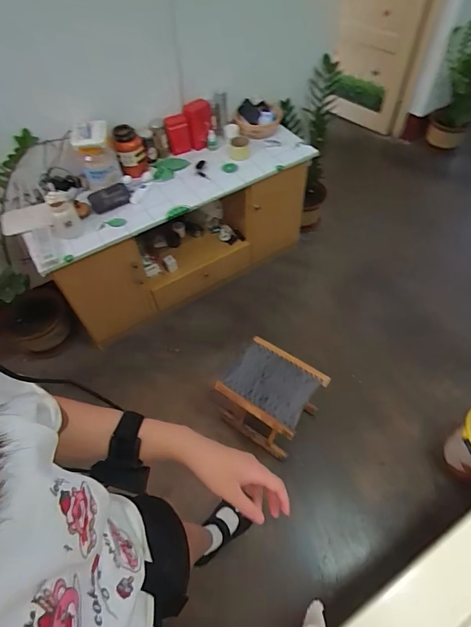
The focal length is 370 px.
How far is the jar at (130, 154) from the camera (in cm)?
147.6
